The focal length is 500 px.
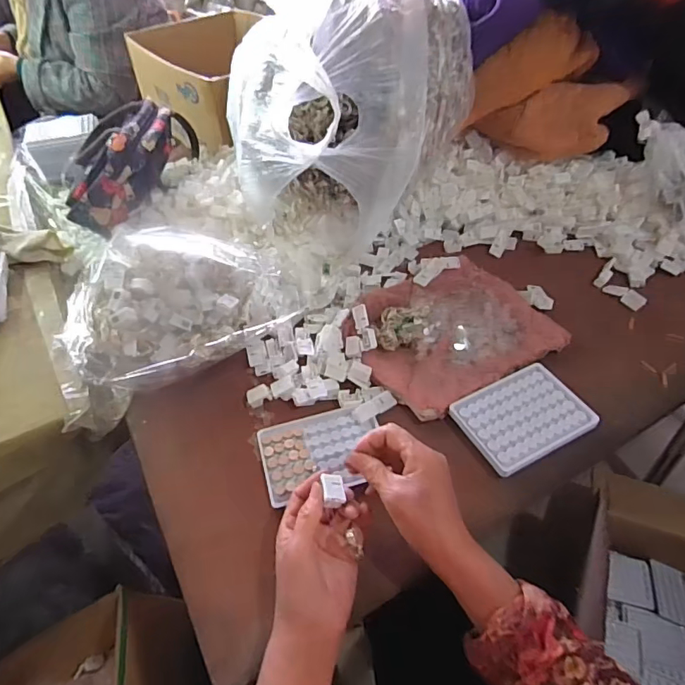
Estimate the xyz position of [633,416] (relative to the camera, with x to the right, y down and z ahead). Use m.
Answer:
(0.328, 0.083, 0.564)

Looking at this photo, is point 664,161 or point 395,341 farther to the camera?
point 664,161

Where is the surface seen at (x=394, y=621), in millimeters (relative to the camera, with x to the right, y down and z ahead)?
(96, 516, 924)

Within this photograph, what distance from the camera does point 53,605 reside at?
77.4 centimetres

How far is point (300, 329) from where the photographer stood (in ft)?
2.084

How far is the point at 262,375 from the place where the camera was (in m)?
0.604

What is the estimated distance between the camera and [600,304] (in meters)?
0.671

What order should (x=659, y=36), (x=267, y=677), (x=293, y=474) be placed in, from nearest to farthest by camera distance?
1. (x=267, y=677)
2. (x=293, y=474)
3. (x=659, y=36)

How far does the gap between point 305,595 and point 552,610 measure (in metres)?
0.186

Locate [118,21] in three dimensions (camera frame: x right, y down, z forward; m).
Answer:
(-0.509, -0.731, 1.139)

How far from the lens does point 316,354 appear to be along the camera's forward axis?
23.65 inches

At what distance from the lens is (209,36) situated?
112.0 cm

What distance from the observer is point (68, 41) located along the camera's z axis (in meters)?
1.163

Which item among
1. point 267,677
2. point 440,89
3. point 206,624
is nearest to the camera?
point 267,677

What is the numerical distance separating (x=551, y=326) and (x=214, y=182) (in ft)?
1.724

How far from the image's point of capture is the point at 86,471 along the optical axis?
61.4cm

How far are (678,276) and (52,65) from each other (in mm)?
1367

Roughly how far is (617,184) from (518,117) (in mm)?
182

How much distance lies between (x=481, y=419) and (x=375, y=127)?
40.0 cm

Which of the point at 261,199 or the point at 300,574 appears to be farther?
the point at 261,199

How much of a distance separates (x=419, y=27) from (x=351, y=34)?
11.8 centimetres

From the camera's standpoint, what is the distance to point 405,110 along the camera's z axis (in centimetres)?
66.5

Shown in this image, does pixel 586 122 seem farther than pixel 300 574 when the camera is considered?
Yes
